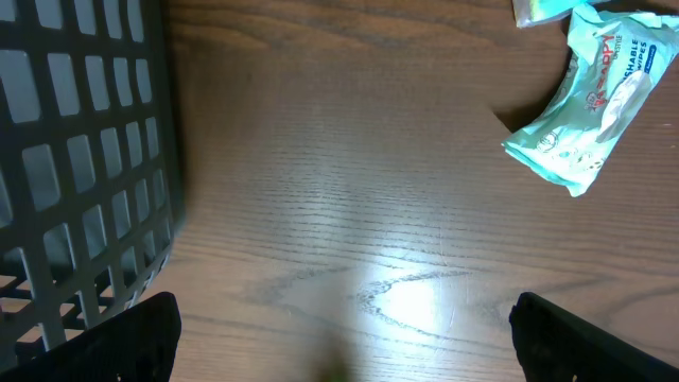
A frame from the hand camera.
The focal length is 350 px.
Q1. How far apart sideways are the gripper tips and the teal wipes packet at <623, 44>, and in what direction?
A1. 0.163 meters to the right

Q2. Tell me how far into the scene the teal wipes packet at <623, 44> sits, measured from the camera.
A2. 0.197 meters

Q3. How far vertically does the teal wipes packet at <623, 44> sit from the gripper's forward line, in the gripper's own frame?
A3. 0.062 meters up

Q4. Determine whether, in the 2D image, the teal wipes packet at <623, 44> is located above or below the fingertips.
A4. above

